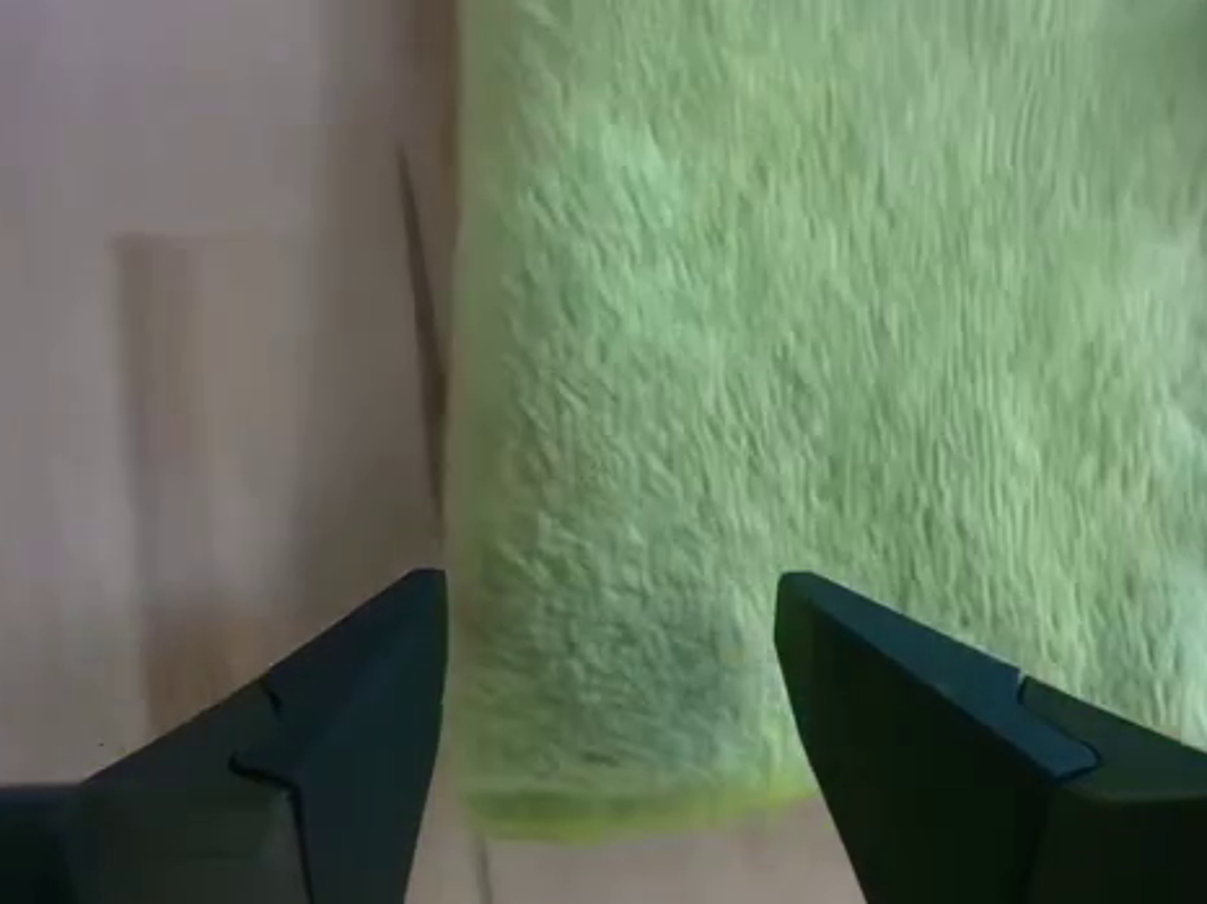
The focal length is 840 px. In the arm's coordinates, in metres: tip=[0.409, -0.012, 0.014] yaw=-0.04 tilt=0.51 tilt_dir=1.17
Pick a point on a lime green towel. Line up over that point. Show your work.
Lime green towel: pixel (861, 348)
Going straight down, the gripper lands at: (634, 606)
Offset right in the image ≈ 0.039 m
Offset up in the image ≈ 0.039 m
Image right, in the arm's axes = (cos(yaw), sin(yaw)) = (cos(-0.04), sin(-0.04)) = (0.999, -0.040)
Image up, in the arm's axes = (-sin(yaw), cos(yaw)) = (0.040, 0.999)
Move = offset right × image right + offset up × image up = 0.039 × (0.999, -0.040) + 0.039 × (0.040, 0.999) = (0.041, 0.037) m
Target = tip + move = (0.409, -0.012) + (0.041, 0.037) = (0.450, 0.025) m
Distance to move = √(0.041² + 0.037²) = 0.055 m
Already lined up (within 0.02 m)? 0.055 ≥ 0.02, so no
